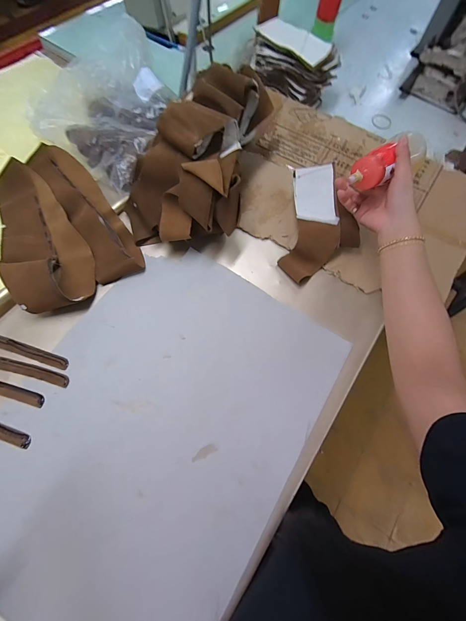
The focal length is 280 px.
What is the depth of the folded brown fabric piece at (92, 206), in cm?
53.3
